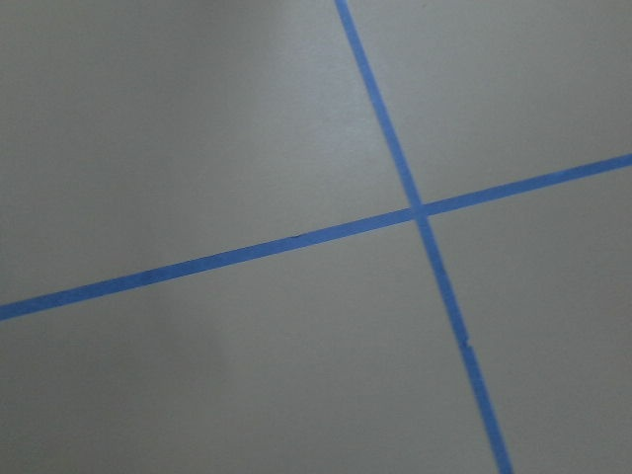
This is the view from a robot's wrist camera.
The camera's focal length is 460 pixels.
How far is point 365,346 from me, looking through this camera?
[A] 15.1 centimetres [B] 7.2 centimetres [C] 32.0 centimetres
C
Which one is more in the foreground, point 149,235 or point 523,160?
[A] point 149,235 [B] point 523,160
A
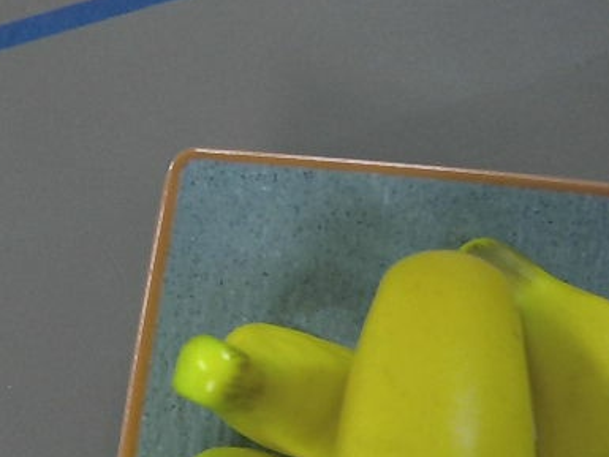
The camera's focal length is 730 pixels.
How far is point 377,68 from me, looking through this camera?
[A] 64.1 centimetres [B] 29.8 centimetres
B
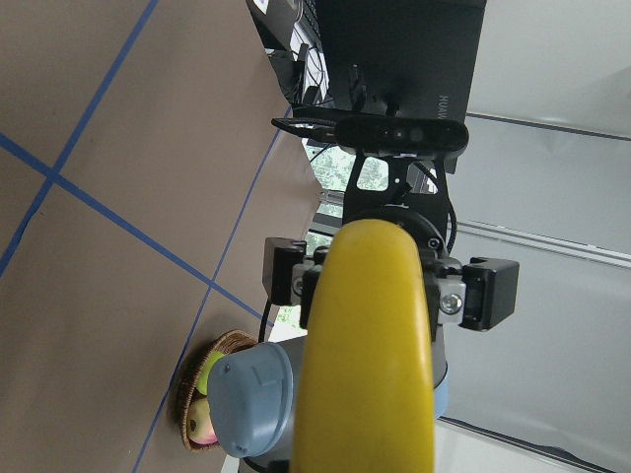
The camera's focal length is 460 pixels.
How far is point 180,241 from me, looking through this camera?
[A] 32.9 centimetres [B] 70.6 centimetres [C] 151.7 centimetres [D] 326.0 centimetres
B
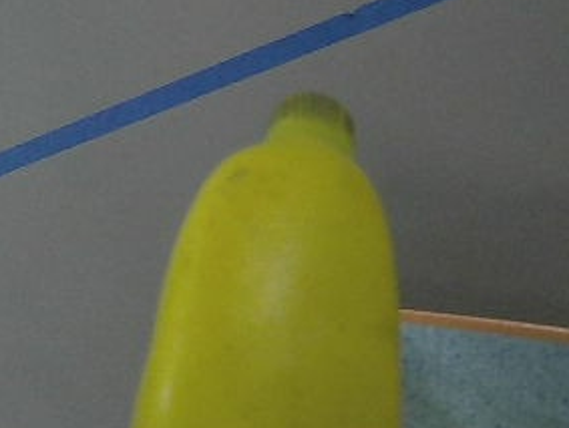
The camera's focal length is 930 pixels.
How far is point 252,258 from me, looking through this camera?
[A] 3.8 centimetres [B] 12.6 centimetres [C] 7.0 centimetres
B
